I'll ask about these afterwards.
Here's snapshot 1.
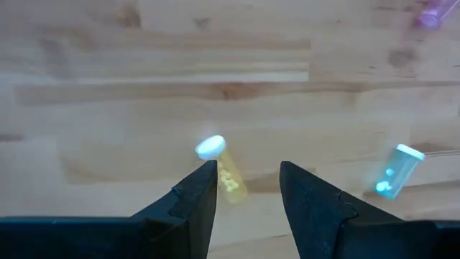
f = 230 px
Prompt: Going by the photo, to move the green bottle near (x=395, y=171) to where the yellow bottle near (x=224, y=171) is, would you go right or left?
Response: left

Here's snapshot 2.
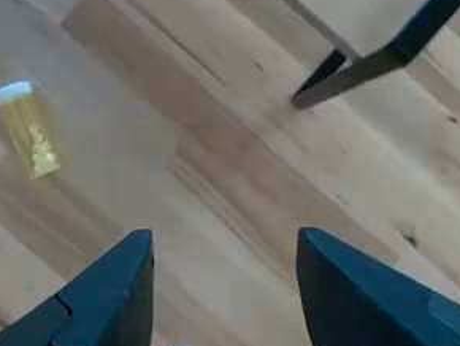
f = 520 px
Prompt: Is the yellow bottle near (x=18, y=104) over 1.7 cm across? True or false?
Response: true

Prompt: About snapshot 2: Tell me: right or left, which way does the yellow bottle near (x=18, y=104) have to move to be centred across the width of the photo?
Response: right

